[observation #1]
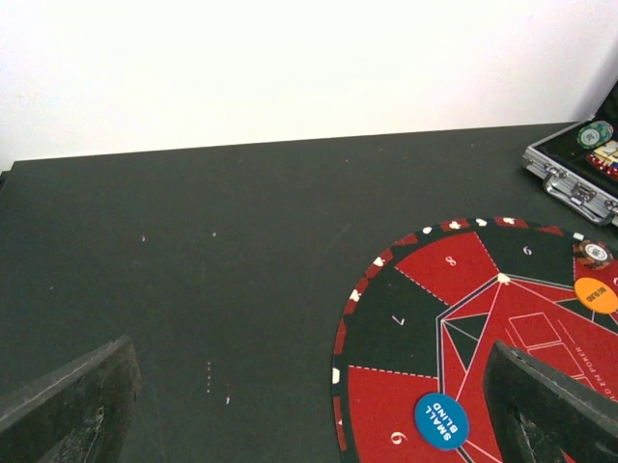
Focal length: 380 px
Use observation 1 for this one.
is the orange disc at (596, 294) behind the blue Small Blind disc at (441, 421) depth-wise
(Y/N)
Y

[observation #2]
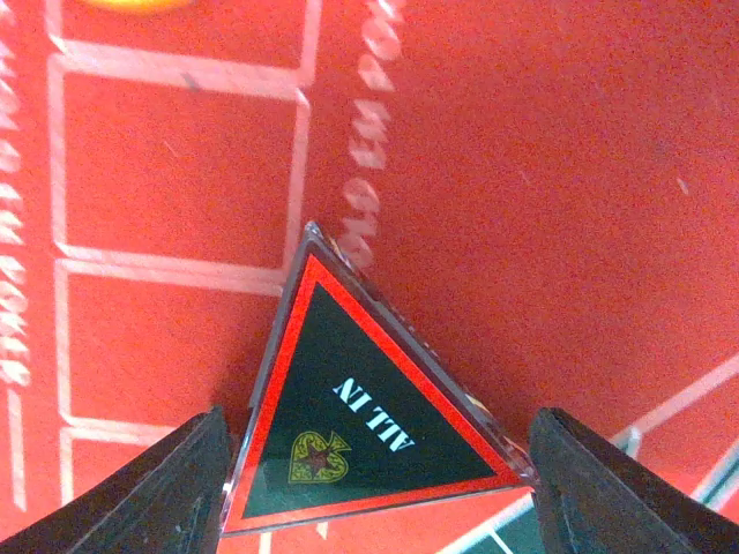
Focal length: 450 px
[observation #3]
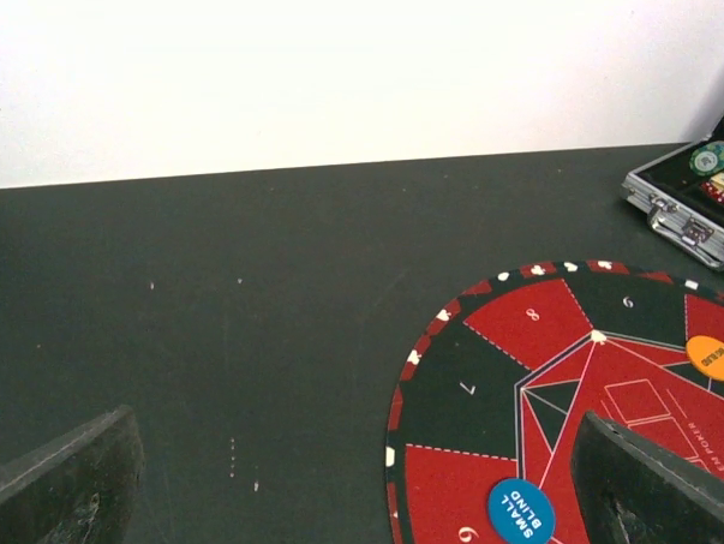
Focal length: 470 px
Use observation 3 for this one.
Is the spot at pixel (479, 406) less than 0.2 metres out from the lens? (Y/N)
N

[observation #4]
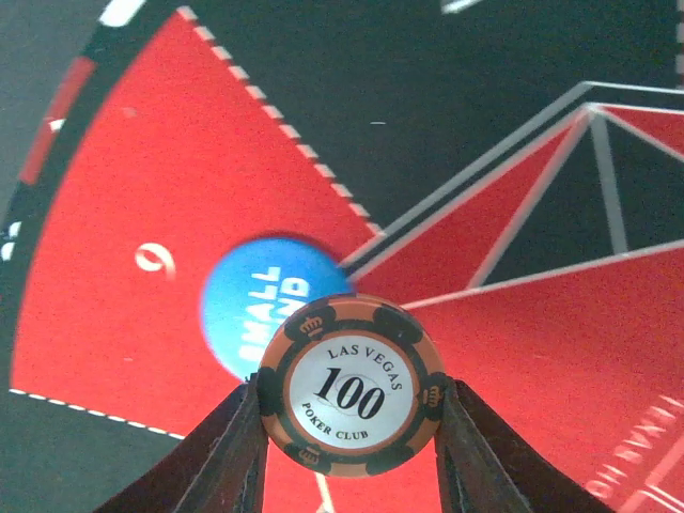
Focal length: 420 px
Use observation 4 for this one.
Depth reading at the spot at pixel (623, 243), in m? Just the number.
0.115

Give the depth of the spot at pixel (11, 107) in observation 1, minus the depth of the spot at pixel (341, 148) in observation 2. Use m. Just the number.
0.400

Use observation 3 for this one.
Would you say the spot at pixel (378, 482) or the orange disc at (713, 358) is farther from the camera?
orange disc at (713, 358)

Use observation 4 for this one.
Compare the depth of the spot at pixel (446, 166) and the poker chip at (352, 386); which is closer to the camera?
poker chip at (352, 386)

